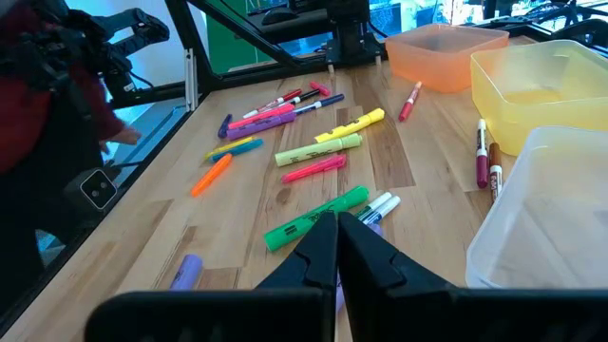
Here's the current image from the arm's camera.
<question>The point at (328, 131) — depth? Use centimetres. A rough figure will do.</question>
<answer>48 centimetres</answer>
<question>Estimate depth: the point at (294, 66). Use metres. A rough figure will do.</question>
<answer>0.72 metres</answer>
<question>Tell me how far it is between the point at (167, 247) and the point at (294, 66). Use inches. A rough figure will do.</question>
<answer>21 inches</answer>
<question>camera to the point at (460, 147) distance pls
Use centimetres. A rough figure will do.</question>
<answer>38 centimetres</answer>
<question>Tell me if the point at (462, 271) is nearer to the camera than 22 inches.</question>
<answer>yes</answer>
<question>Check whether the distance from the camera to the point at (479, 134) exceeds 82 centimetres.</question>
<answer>no</answer>
